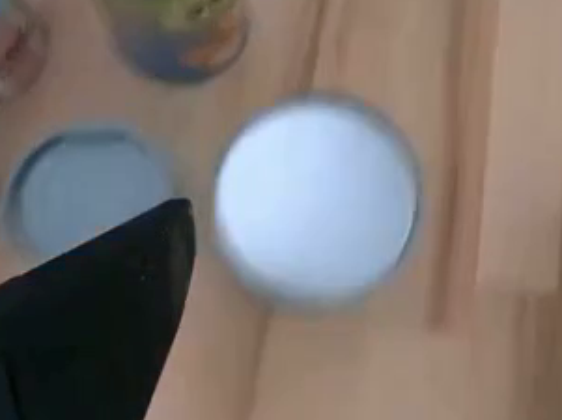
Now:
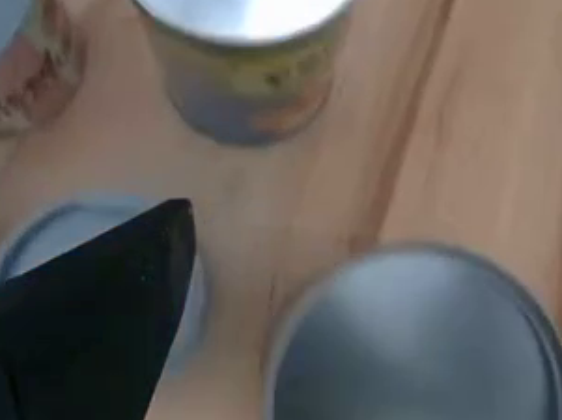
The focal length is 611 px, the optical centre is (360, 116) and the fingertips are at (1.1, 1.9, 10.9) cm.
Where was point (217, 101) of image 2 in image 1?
[155, 43]
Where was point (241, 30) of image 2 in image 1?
out of view
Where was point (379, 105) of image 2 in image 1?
[289, 38]
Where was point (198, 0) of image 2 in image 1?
out of view
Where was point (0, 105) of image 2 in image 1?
out of view
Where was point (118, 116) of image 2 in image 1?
[82, 77]
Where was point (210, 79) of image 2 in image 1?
[146, 22]
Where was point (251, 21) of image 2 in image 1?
out of view
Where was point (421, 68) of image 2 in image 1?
[318, 6]
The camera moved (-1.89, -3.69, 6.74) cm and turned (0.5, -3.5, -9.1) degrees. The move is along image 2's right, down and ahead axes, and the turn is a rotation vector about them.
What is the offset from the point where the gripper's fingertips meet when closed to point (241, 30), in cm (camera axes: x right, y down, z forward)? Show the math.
Same point in image 1: out of view, so can't triangulate
Depth ≈ 15.4 cm
Right of the camera = (x − centre x) × depth / focal length = (241 − 360) × 15.4 / 611 = -3.0 cm
Down from the camera = (y − centre y) × depth / focal length = (30 − 116) × 15.4 / 611 = -2.2 cm
From the fingertips = (right, down, depth) − fingertips = (-3.0, -2.2, 15.4) − (1.1, 1.9, 10.9) = (-4.1, -4.1, 4.5) cm
Between the fingers? no
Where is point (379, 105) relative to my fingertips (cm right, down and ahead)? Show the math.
Same point in image 1: (289, 38)
Lens distortion: small
Without the rotation = (289, 38) rotated by (-0.5, 3.5, 9.1) degrees = (339, 37)
Parallax in y = 37 − 105 = -68 px
Pixels from centre = 37 − 116 = -79 px
Depth = (focal length × move down − pixels from centre × move ahead) / parallax = (611 × (-3.69) − (-79) × 6.74) / (-68) = (-2254.59 − (-532.46)) / (-68) = -1722.13 / (-68) = 25.3 cm
Right of the camera = (x − centre x) × depth / focal length = (379 − 360) × 25.3 / 611 = 0.8 cm
Down from the camera = (y − centre y) × depth / focal length = (105 − 116) × 25.3 / 611 = -0.5 cm
From the fingertips = (right, down, depth) − fingertips = (0.8, -0.5, 25.3) − (1.1, 1.9, 10.9) = (-0.3, -2.4, 14.4) cm
Between the fingers? no
